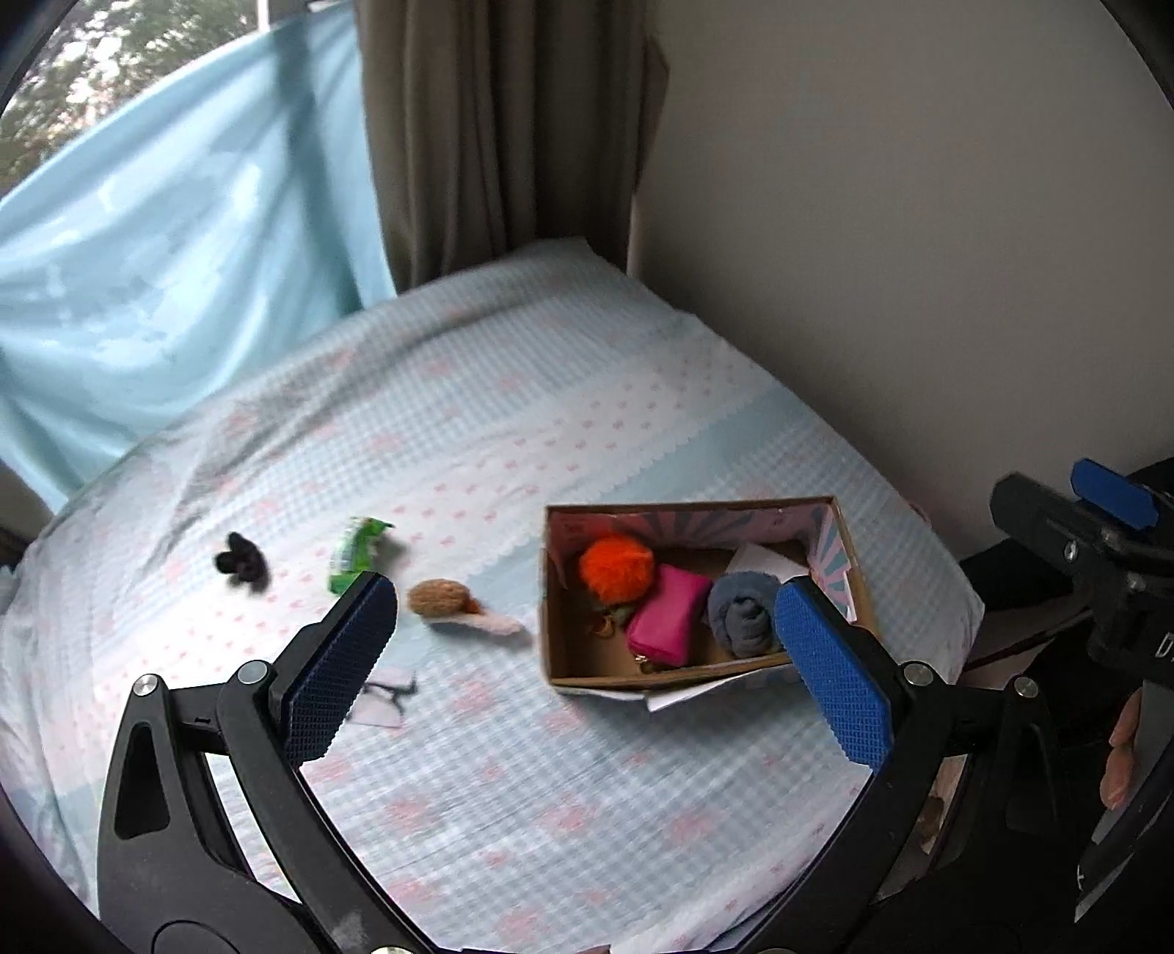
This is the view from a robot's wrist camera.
> Is the orange fluffy pompom on the right-hand or left-hand side of the brown knitted toy in this picture?
Right
> Pick the open cardboard box near column 734, row 670 as your reference: is the brown knitted toy to the left or to the right in the frame?
Left
> Quick check: is the orange fluffy pompom less than 4 cm wide?
Nope
